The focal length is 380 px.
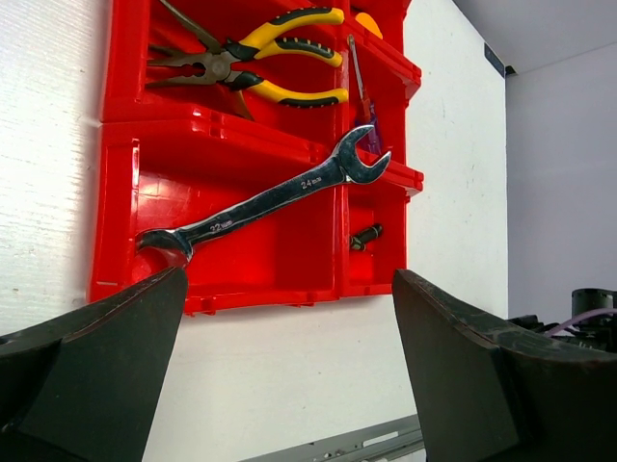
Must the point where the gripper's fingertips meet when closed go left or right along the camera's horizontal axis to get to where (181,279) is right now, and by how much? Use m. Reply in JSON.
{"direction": "left", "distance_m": 0.041}

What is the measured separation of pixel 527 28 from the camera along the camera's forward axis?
0.75 metres

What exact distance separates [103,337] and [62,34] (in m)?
0.27

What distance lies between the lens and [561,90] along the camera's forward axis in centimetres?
81.8

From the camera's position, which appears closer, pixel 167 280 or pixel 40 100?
pixel 167 280

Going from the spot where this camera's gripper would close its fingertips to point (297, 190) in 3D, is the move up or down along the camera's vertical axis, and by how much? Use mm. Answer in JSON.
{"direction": "up", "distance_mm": 52}

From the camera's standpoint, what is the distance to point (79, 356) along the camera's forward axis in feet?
0.27

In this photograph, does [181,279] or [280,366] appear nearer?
[181,279]

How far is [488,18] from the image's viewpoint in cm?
74.2

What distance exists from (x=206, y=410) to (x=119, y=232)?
0.17 meters

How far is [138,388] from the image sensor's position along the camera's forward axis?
0.357 ft

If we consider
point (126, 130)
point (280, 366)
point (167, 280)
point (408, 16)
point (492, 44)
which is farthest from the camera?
point (492, 44)

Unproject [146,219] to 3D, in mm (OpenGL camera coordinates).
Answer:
(-119, 11, -289)

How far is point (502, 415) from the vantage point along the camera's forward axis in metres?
0.07

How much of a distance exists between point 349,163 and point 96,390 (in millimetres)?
256

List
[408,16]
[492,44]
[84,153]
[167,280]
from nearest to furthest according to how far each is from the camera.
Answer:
[167,280] → [84,153] → [408,16] → [492,44]

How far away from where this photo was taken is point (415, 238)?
54.6 centimetres

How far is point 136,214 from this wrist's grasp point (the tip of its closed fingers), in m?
0.14

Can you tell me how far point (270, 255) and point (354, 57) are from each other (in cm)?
19.8

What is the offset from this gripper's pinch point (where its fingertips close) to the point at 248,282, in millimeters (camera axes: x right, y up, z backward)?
(-43, -27, -194)

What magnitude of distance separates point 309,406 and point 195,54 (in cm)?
34.6

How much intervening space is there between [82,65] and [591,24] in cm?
89.8

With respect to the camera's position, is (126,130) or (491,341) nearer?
(491,341)

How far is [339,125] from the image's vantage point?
0.32 metres

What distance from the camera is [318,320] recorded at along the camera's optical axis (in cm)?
40.8

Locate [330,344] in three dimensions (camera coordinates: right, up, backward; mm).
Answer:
(32, -121, -417)

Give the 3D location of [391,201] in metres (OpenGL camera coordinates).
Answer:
(0.108, 0.039, -0.450)
